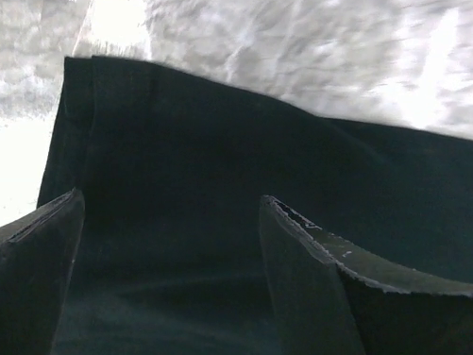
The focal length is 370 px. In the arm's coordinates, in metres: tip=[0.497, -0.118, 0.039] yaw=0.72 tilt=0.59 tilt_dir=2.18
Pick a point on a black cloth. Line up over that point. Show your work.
Black cloth: pixel (243, 156)
Where the gripper would land: (168, 183)
Error right in the image ≈ 0.034 m
Error up in the image ≈ 0.013 m
Image right, in the arm's axes = (cos(yaw), sin(yaw)) = (cos(0.72), sin(0.72)) = (0.752, 0.659)
Image up, in the arm's axes = (-sin(yaw), cos(yaw)) = (-0.659, 0.752)
Move = error right · image right + error up · image up = 0.034 · (0.752, 0.659) + 0.013 · (-0.659, 0.752) = (0.017, 0.032) m
Goal = tip + move = (0.497, -0.118) + (0.017, 0.032) = (0.514, -0.086) m
Distance to move = √(0.017² + 0.032²) = 0.036 m
Lined up already (within 0.02 m)? 0.036 ≥ 0.02, so no
